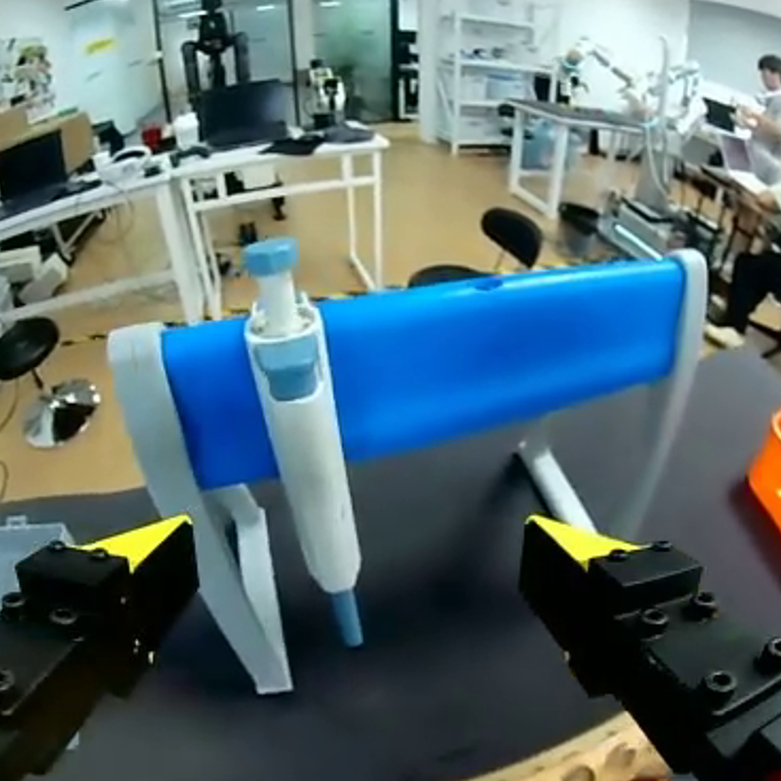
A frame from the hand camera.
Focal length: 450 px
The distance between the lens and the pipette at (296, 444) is 6 in.
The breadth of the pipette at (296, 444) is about 1 in.
